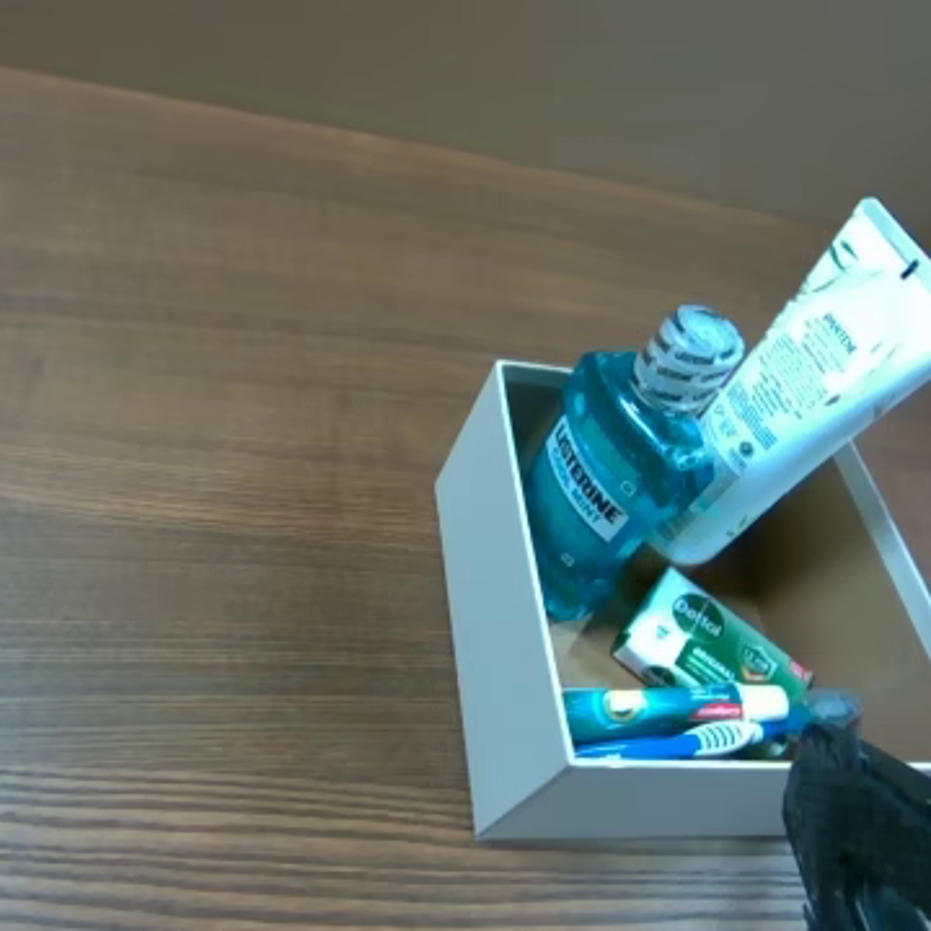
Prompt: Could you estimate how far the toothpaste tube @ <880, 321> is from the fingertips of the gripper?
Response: 31.1 cm

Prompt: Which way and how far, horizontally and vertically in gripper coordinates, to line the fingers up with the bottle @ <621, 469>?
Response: Right 9.6 cm / down 8.0 cm

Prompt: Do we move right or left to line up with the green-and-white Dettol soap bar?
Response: Right

